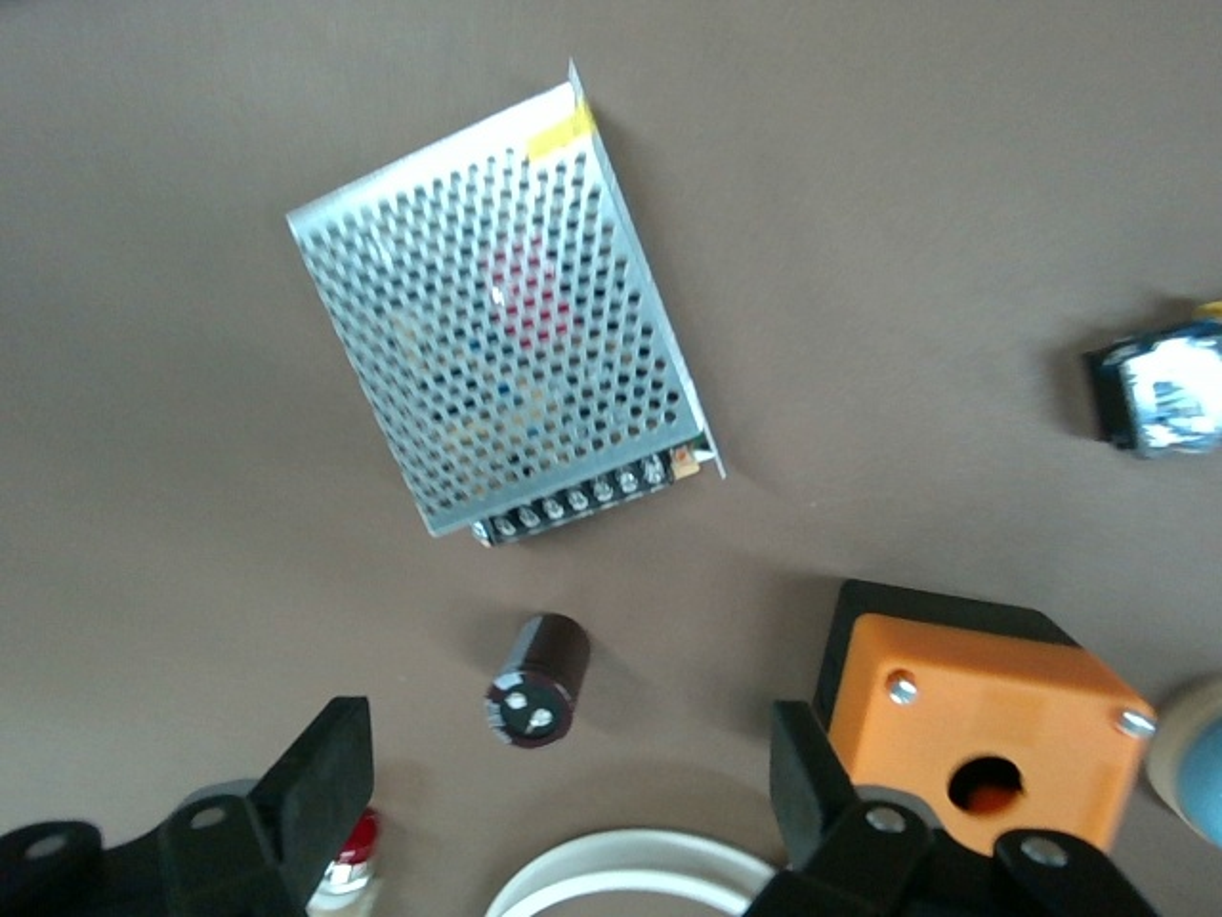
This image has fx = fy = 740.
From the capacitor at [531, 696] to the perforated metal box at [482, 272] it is 134 mm.
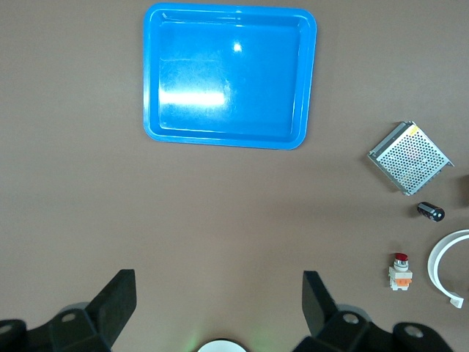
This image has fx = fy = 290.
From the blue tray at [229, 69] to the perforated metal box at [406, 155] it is 395 mm.
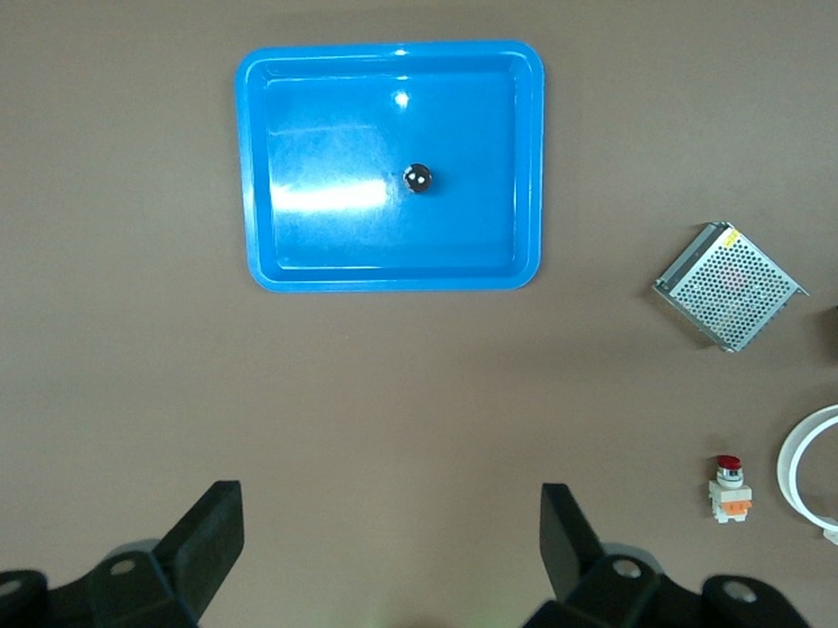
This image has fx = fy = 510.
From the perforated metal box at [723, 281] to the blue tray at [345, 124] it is 458 mm.
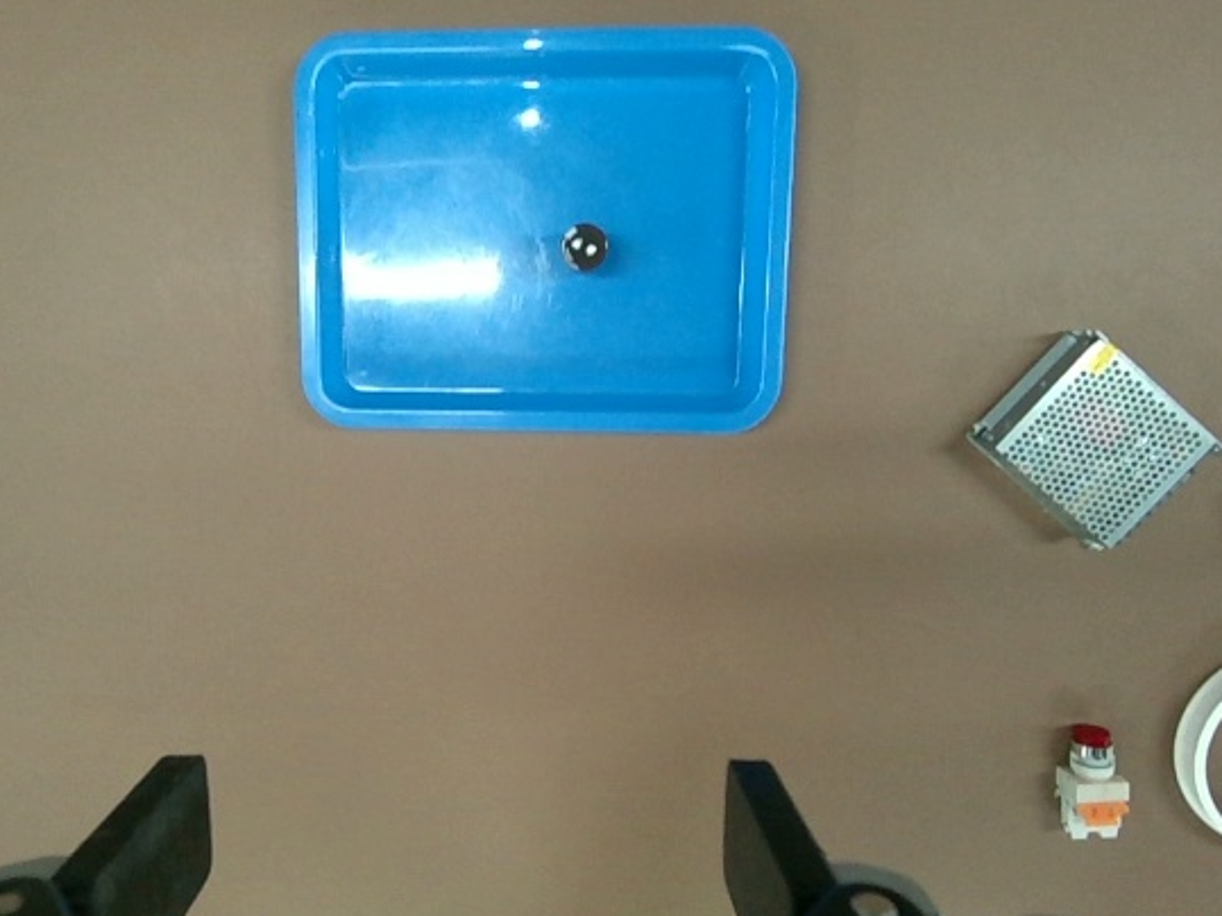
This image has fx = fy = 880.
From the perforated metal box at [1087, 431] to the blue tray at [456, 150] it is 467 mm.
